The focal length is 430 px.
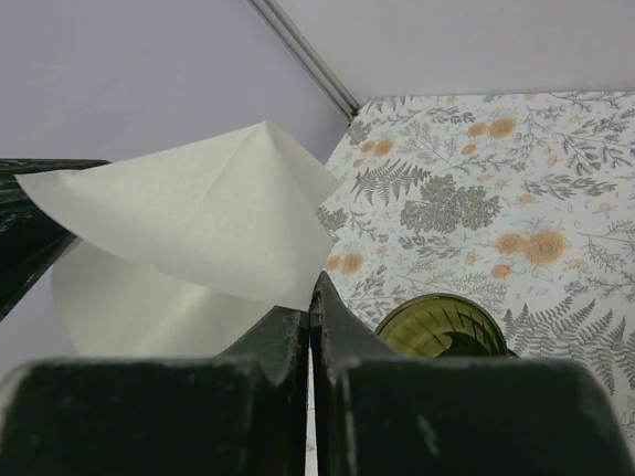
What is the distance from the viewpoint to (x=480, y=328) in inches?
11.62

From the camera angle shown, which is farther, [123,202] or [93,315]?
[93,315]

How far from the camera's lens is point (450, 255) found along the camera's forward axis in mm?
579

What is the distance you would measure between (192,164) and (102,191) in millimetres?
32

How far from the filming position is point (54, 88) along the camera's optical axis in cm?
62.5

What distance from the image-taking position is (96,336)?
168mm

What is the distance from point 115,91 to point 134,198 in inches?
24.92

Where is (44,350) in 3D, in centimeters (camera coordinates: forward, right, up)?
(69.3, -44.0, -18.2)

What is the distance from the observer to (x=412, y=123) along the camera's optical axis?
0.77 m

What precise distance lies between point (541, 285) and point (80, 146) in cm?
67.3

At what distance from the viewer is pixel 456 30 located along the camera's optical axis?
620 mm

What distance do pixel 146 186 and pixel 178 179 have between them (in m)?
0.01

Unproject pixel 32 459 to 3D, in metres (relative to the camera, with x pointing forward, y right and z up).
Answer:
(0.030, -0.020, -0.015)

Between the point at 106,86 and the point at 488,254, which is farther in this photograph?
the point at 106,86

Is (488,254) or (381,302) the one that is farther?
(381,302)

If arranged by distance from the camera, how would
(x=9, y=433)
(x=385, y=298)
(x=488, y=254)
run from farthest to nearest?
(x=385, y=298) > (x=488, y=254) > (x=9, y=433)

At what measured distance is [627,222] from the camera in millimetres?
460

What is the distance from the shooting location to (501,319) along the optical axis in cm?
49.1

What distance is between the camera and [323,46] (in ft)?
2.74

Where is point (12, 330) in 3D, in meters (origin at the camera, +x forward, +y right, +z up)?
(0.661, -0.469, -0.143)

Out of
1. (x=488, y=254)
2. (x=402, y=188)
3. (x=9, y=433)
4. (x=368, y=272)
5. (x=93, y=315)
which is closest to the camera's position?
(x=9, y=433)

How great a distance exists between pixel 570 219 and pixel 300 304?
491 mm

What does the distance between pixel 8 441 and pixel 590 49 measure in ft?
2.18
